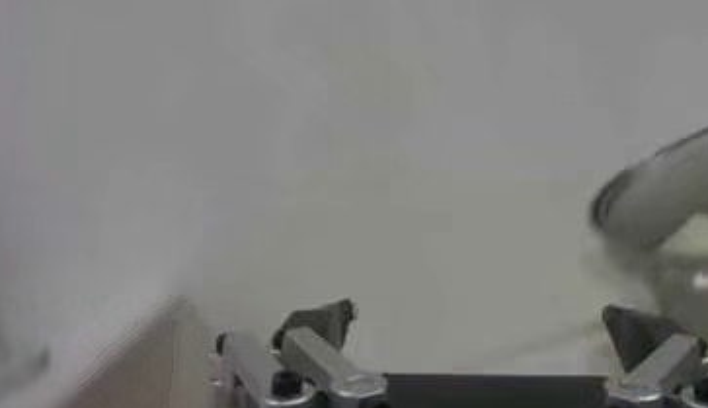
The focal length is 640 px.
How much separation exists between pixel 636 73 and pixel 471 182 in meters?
0.212

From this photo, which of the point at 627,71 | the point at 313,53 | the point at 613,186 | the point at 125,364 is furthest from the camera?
the point at 125,364

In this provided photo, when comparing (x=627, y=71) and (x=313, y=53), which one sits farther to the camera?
(x=313, y=53)

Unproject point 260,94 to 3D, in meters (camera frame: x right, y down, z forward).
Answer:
(-0.100, -0.120, 0.720)

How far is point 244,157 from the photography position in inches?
29.08

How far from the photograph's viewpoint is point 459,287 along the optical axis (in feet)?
2.375

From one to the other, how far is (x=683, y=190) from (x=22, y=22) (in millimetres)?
704

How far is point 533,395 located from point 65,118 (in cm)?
72.0

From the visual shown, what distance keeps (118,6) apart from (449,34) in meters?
0.362

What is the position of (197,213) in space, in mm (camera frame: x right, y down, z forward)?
(-172, 9, 763)

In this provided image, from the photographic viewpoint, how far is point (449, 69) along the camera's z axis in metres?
0.672

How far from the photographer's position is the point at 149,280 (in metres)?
0.791

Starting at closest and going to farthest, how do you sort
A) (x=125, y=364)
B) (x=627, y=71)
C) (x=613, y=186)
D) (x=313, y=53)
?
(x=613, y=186)
(x=627, y=71)
(x=313, y=53)
(x=125, y=364)

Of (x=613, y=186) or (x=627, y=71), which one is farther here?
(x=627, y=71)

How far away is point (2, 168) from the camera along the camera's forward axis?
2.603 feet

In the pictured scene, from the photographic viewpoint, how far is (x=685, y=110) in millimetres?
629

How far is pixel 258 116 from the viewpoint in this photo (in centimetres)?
72.5

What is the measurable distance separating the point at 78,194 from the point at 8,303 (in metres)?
0.161

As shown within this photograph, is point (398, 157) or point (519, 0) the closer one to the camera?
point (519, 0)

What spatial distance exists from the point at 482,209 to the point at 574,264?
0.392 feet

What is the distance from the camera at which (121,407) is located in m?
0.833

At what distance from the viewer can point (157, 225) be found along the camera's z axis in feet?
2.542

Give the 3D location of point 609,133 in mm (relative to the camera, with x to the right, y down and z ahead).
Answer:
(273, -74, 652)
